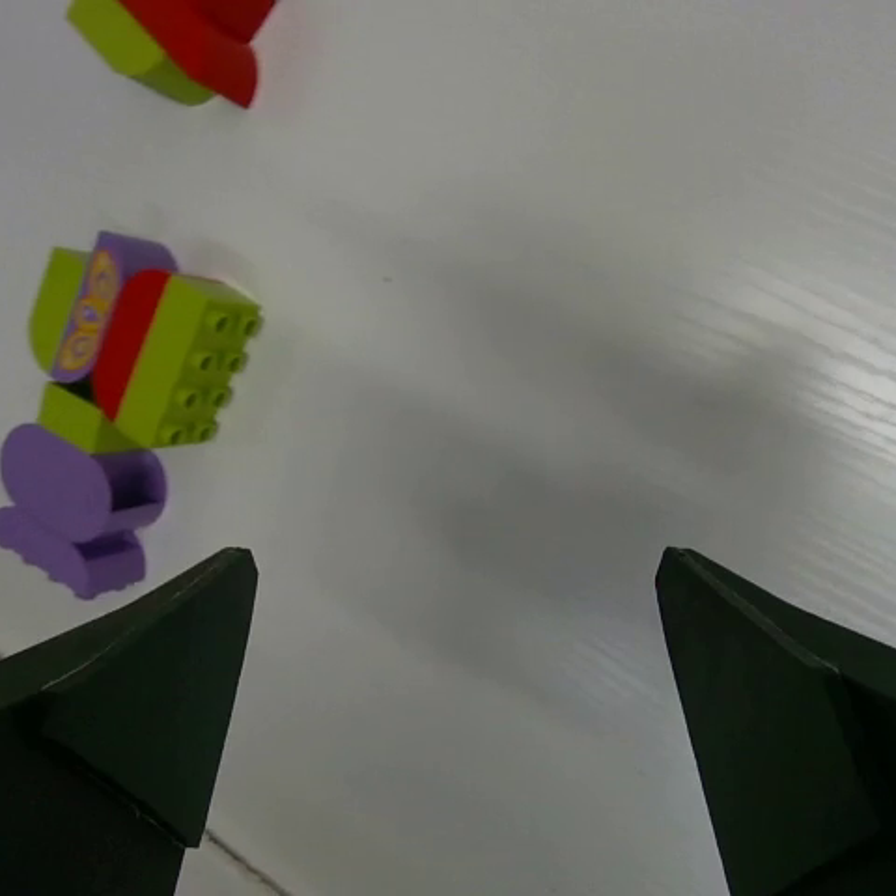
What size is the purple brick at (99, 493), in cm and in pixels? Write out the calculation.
Physical span ≈ 6.9 cm
Endpoints: (0, 470), (163, 509)
Span in pixels = sqrt((163 - 0)^2 + (509 - 470)^2) = 168 px
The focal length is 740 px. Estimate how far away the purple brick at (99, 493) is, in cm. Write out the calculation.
Distance = focal length * physical span / span in pixels = 740 * 6.9 / 168 = 30.4 cm
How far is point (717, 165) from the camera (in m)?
0.220
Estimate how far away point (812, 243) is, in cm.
21.3
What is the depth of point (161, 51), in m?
0.255
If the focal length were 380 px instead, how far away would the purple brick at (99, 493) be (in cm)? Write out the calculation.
Distance = focal length * physical span / span in pixels = 380 * 6.9 / 168 = 15.6 cm
